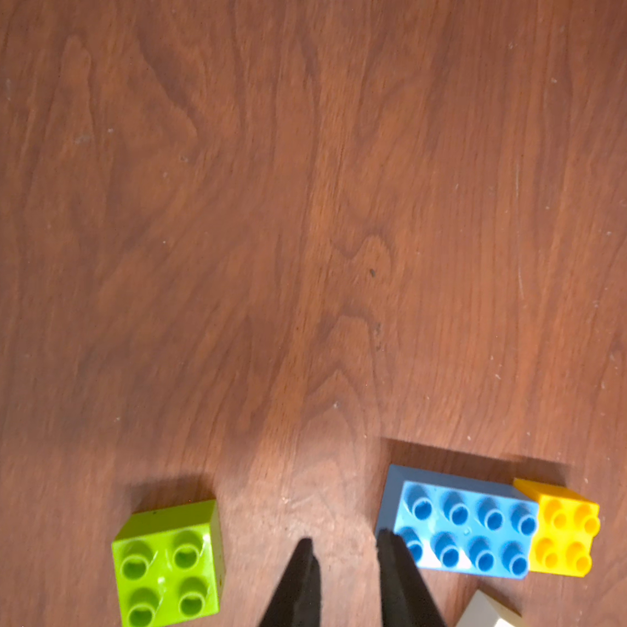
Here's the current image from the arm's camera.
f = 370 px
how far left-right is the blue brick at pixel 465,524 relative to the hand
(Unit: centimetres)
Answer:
4.3 cm to the right
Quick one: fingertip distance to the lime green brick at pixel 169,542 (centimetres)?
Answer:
Roughly 7.3 cm
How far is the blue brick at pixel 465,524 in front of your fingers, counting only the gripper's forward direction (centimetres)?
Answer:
Roughly 3.6 cm
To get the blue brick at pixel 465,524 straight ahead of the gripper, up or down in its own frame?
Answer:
Down
